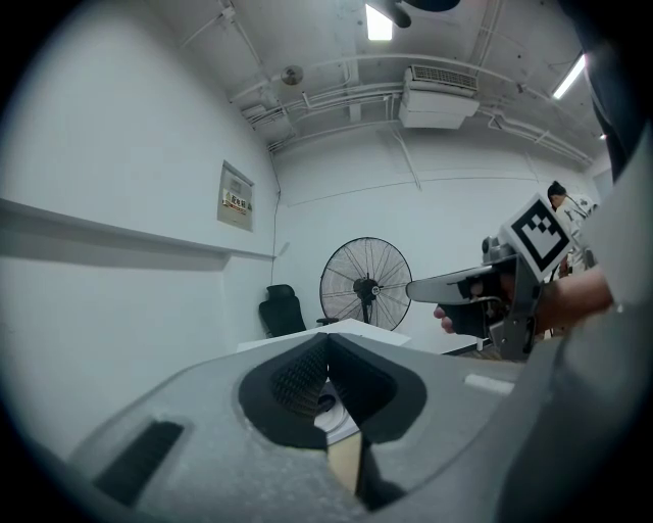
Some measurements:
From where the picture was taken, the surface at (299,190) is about 191 centimetres away.
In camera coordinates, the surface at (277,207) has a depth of 190 centimetres.
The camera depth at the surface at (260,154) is 163 centimetres.
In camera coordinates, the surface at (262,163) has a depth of 167 centimetres.
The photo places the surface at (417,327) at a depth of 146 centimetres.
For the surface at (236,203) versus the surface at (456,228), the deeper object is the surface at (456,228).
